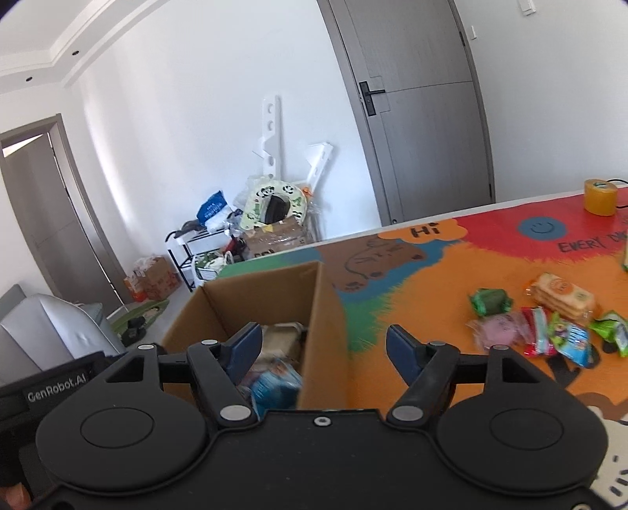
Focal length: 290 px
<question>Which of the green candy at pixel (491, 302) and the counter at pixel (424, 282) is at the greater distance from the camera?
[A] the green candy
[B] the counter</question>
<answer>[B]</answer>
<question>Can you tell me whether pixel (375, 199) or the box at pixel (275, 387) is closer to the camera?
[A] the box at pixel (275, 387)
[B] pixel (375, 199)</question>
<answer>[A]</answer>
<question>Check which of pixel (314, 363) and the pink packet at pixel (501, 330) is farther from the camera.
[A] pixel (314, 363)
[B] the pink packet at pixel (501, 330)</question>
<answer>[B]</answer>
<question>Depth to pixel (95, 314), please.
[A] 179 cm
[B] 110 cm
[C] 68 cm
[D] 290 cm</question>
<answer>[B]</answer>
